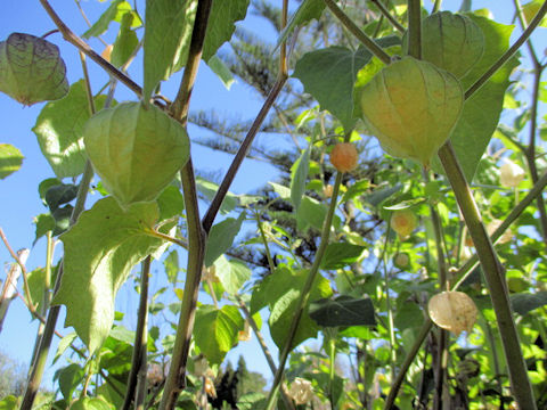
width across the ripening fruit at pixel [411, 108] ... 34 mm.
farther of the ripening fruit at pixel [411, 108] and the green leaf at pixel [483, 98] ... The green leaf.
dist the green leaf at pixel [483, 98] to the ripening fruit at pixel [411, 108] ... 58 mm.
